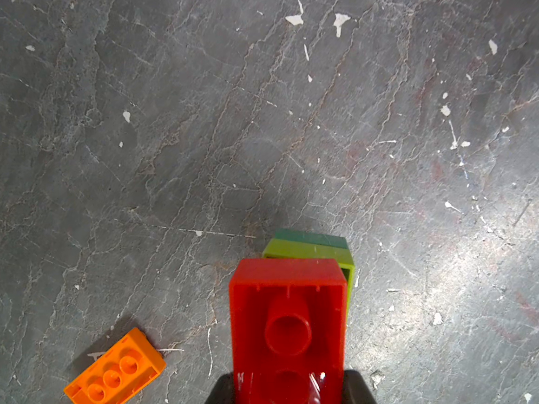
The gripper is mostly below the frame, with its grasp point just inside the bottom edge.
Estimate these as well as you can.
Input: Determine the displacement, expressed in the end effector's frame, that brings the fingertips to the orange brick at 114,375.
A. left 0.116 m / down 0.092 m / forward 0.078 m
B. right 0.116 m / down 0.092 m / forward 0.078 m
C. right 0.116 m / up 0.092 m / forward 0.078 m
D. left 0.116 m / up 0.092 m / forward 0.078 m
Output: A
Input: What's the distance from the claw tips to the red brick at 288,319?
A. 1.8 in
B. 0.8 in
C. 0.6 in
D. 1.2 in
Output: D
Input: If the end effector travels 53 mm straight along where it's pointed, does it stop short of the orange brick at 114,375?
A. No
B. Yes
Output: B
